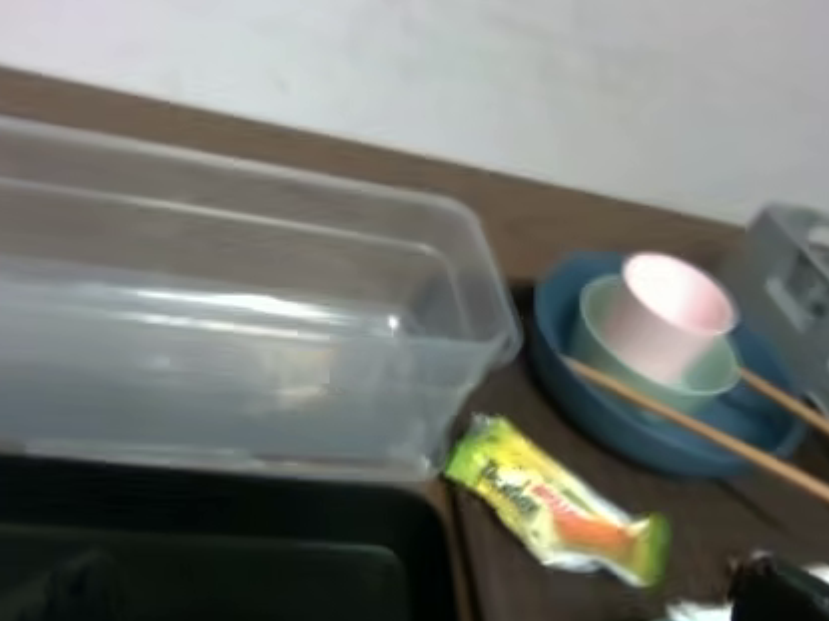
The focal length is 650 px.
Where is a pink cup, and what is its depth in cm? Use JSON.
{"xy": [686, 300], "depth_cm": 43.7}
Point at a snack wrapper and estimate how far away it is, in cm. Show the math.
Location: (570, 526)
Endpoints: (456, 449), (660, 576)
Size in the image = √((660 - 456)² + (576 - 449)²) = 240 px
Actual size ≈ 12.9 cm
Depth = focal length × actual size / size in the image = 650 × 12.9 / 240 = 34.9 cm
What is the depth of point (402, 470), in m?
0.365
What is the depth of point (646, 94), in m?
0.642
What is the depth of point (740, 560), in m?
0.397
